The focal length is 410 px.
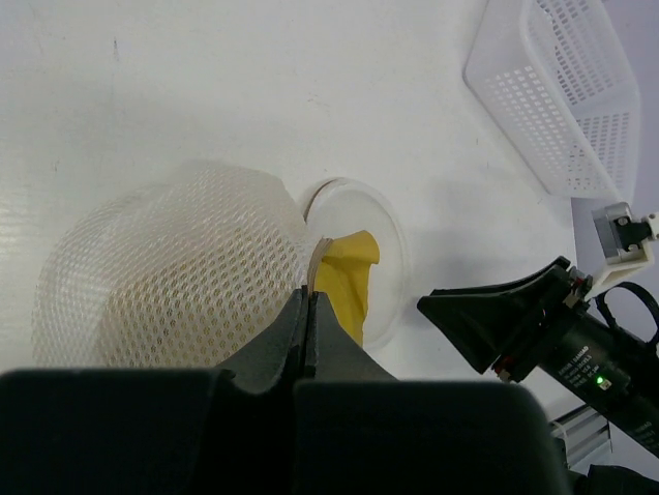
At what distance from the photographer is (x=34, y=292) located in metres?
0.23

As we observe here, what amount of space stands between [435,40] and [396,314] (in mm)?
347

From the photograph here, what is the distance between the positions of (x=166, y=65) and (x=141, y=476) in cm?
32.4

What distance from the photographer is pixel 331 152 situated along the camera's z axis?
1.259 ft

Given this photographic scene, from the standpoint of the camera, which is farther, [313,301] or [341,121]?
[341,121]

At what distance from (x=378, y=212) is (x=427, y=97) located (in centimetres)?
17.7

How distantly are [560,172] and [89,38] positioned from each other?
0.60 m

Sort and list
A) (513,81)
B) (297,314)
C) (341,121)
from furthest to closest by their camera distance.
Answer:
1. (513,81)
2. (341,121)
3. (297,314)

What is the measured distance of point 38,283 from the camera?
236 millimetres

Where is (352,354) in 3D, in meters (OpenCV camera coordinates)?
(0.005, 0.023, 0.087)

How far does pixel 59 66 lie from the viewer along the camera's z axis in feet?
0.83

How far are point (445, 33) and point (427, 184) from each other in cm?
21.6

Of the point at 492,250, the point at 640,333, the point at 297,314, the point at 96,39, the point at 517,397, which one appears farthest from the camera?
the point at 640,333

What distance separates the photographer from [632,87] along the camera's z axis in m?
0.67

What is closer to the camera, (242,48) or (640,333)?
(242,48)

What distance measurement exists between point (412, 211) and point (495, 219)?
172 millimetres

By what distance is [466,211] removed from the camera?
1.675ft

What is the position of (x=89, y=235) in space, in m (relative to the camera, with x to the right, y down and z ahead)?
(-0.145, -0.007, 0.242)

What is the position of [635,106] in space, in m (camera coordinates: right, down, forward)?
(0.508, -0.234, 0.667)

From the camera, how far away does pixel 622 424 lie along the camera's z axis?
279 mm

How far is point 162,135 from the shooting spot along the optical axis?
0.29 meters

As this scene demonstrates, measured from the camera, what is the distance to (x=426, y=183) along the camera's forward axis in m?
0.47

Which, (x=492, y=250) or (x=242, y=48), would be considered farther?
(x=492, y=250)
